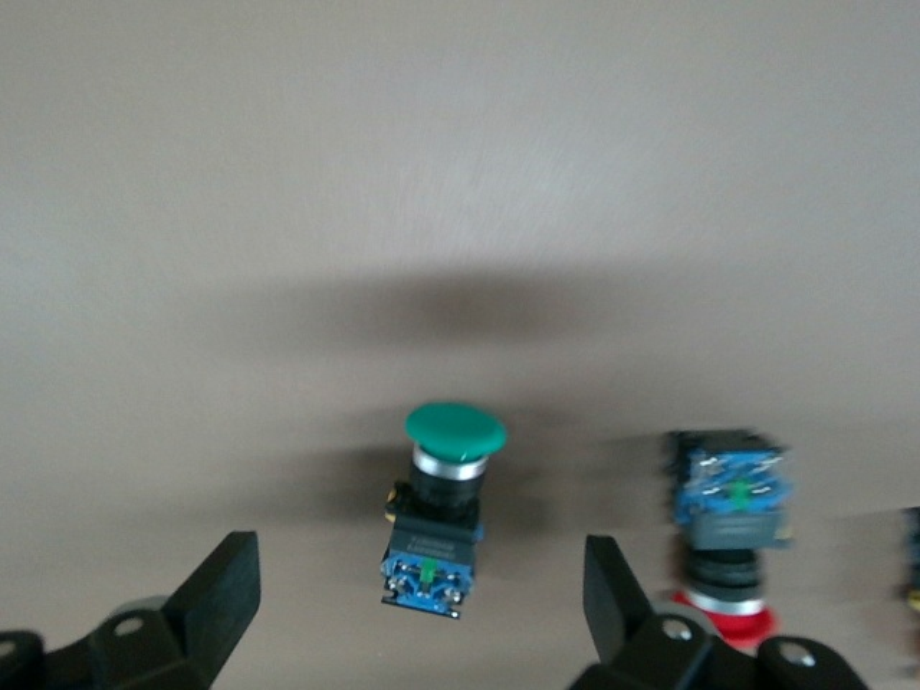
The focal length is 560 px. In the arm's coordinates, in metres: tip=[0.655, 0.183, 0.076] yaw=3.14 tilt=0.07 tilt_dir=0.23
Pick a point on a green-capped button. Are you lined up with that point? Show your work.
Green-capped button: pixel (439, 496)
Spot straight below the gripper: (442, 486)
Offset right in the image ~ -0.002 m
Offset up in the image ~ -0.004 m
Image right, in the arm's axes = (cos(yaw), sin(yaw)) = (cos(3.14), sin(3.14)) = (-1.000, 0.002)
Image up, in the arm's axes = (-sin(yaw), cos(yaw)) = (-0.002, -1.000)
Move = offset right * image right + offset up * image up = -0.002 * (-1.000, 0.002) + (-0.004) * (-0.002, -1.000) = (0.002, 0.004) m
New position = tip + move = (0.655, 0.183) + (0.002, 0.004) = (0.657, 0.187) m
Length of the move = sqrt(0.002**2 + 0.004**2) = 0.004 m
Lined up (within 0.02 m)? 0.004 < 0.02, so yes
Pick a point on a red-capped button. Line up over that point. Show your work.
Red-capped button: pixel (732, 536)
Spot straight below the gripper: (442, 486)
Offset right in the image ~ 0.109 m
Offset up in the image ~ -0.019 m
Image right, in the arm's axes = (cos(yaw), sin(yaw)) = (cos(3.14), sin(3.14)) = (-1.000, 0.002)
Image up, in the arm's axes = (-sin(yaw), cos(yaw)) = (-0.002, -1.000)
Move = offset right * image right + offset up * image up = 0.109 * (-1.000, 0.002) + (-0.019) * (-0.002, -1.000) = (-0.109, 0.019) m
New position = tip + move = (0.655, 0.183) + (-0.109, 0.019) = (0.546, 0.202) m
Length of the move = sqrt((-0.109)**2 + 0.019**2) = 0.111 m
Lined up to begin with (within 0.02 m)? 0.111 >= 0.02, so no
